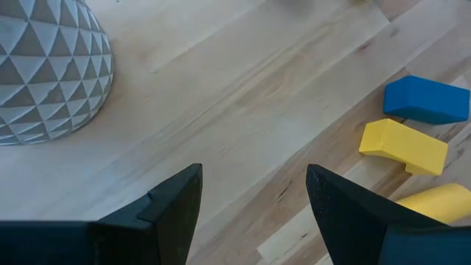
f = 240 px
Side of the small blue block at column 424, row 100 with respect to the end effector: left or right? right
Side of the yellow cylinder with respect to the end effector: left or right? right
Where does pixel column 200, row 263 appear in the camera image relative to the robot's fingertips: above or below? below
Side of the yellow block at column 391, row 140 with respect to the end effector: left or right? right
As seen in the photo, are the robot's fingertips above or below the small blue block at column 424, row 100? below
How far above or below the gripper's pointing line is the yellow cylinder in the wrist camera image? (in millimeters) down by 68 millimetres
